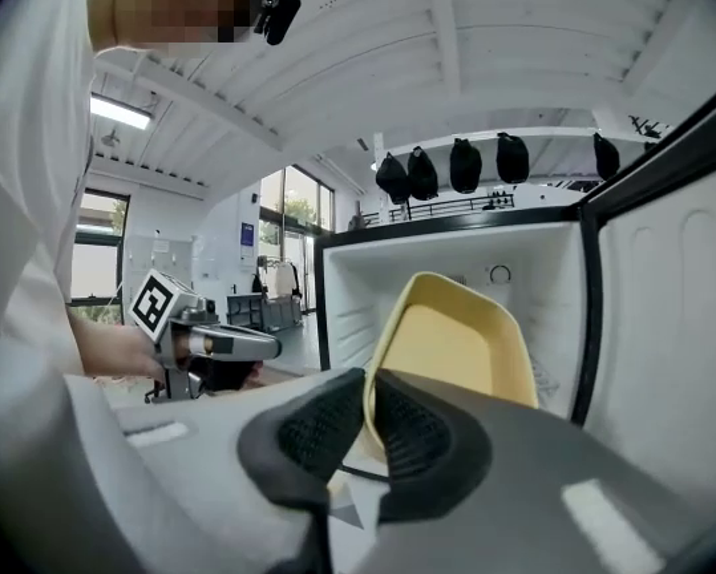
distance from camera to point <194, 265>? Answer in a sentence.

The estimated depth of point <194, 265> from the camera is 99.0 in.

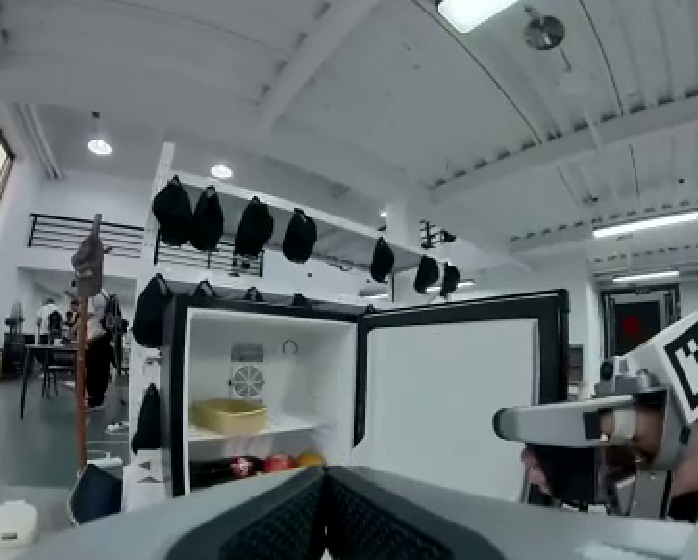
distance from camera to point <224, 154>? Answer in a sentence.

The estimated depth of point <224, 154> from the camera is 194.2 in.

